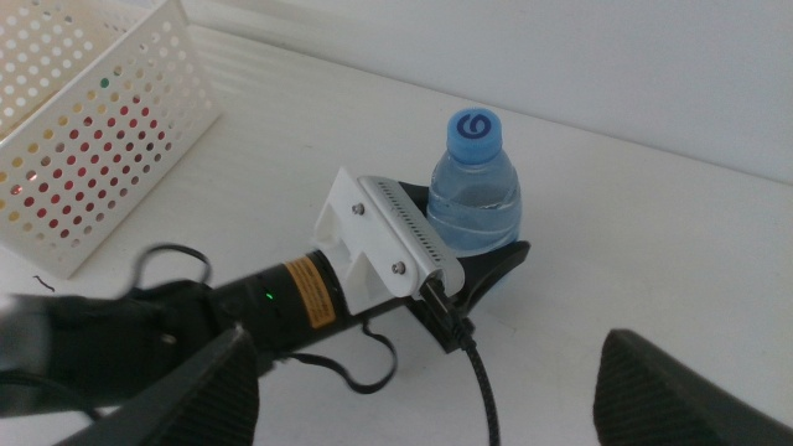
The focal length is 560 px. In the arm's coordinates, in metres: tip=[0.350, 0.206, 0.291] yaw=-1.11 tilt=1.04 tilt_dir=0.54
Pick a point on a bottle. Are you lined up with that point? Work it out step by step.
Bottle: pixel (475, 197)
Spot straight below the gripper: below the picture
Offset right in the picture: about 0.021 m
Offset up in the picture: about 0.180 m
Picture right, in the arm's axes = (cos(yaw), sin(yaw)) = (cos(-1.11), sin(-1.11)) = (0.445, -0.896)
Picture up, in the arm's axes = (-sin(yaw), cos(yaw)) = (0.896, 0.445)
Move = offset right * picture right + offset up * picture up = 0.021 * (0.445, -0.896) + 0.180 * (0.896, 0.445) = (0.171, 0.061) m
Goal = tip + move = (0.350, 0.206) + (0.171, 0.061) = (0.521, 0.267) m
Distance to move = sqrt(0.171^2 + 0.061^2) = 0.182 m
Lined up (within 0.02 m)? 0.182 >= 0.02, so no
